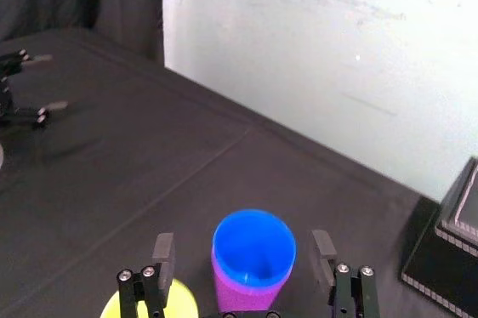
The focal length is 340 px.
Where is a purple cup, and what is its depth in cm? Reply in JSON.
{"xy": [253, 243], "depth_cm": 30.0}
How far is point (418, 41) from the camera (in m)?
0.598
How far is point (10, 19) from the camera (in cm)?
73.9
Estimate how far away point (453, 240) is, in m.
0.280
